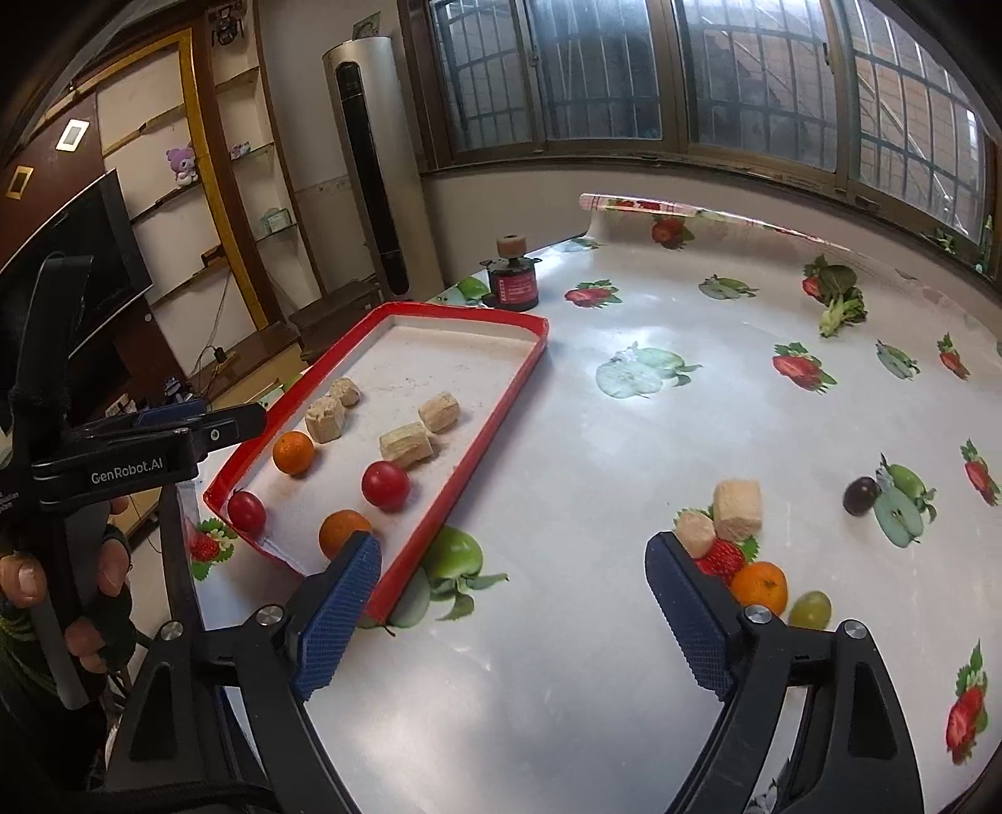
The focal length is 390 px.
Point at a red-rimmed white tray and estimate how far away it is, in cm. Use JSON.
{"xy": [408, 351], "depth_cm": 38.9}
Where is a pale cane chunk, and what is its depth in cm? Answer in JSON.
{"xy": [439, 411], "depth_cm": 28.9}
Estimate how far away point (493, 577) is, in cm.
21.0
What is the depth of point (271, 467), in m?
0.293
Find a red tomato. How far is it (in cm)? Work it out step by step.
Pixel: (384, 481)
Endpoints: (363, 474), (407, 496)
Span in the image = √((407 − 363)² + (496 − 474)²) = 49 px
Real span ≈ 3.2 cm
Depth = focal length × real span ÷ span in the image = 390 × 3.2 ÷ 49 = 25.5 cm
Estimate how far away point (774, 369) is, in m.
0.307
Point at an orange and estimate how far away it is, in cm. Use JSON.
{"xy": [759, 583], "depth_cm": 15.1}
